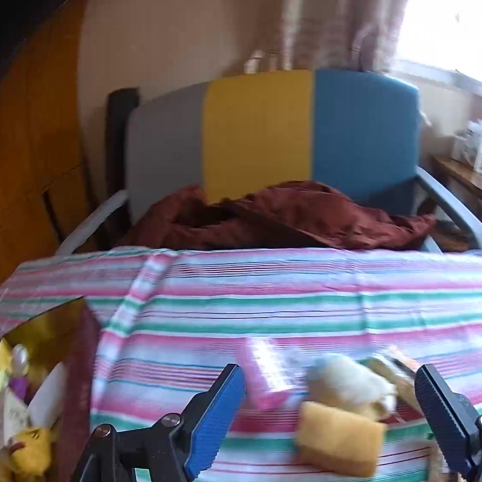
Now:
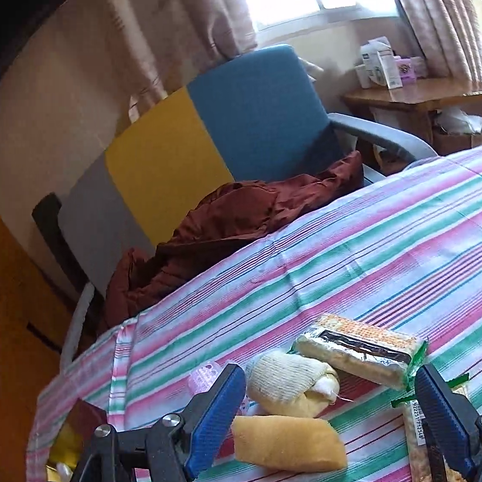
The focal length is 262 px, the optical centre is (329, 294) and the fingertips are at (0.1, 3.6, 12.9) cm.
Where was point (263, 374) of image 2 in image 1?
[340, 373]
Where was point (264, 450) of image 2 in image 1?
[336, 438]
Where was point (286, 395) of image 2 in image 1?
[358, 399]
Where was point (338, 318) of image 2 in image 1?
[403, 353]
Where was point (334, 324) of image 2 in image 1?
[400, 356]
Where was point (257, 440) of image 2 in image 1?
[331, 429]
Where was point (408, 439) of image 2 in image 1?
[432, 466]
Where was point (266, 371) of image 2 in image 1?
[343, 371]
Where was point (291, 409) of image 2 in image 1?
[360, 412]
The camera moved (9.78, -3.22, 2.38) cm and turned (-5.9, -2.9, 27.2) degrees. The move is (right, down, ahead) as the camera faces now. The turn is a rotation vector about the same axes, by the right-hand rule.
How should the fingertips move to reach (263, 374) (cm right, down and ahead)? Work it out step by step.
Match in image 1: (340, 373)
Lens distortion: small
With the camera's turn undone = (340, 373) rotated by (5.9, 2.9, -27.2) degrees = (381, 329)
Parallax in x = 381 − 263 = 118 px
Pixels from centre = 381 − 329 = 52 px
Depth = (focal length × move right − pixels from centre × move ahead) / parallax = (262 × 9.78 − 52 × 2.38) / 118 = (2562.36 − 123.76) / 118 = 2438.6 / 118 = 20.7 cm
Right of the camera ≈ -5.5 cm
Down from the camera ≈ 6.7 cm
Offset = (right, down, depth) − fingertips = (-5.5, 6.7, 20.7) − (0.1, 3.6, 12.9) = (-5.6, 3.1, 7.8) cm
Between the fingers? no
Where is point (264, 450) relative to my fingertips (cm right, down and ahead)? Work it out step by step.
Match in image 1: (336, 438)
Lens distortion: too large to triangulate
Estimated depth ≈ 14.8 cm
Right of the camera ≈ -4.3 cm
Down from the camera ≈ 10.3 cm
Offset = (right, down, depth) − fingertips = (-4.3, 10.3, 14.8) − (0.1, 3.6, 12.9) = (-4.4, 6.7, 1.9) cm
Between the fingers? no
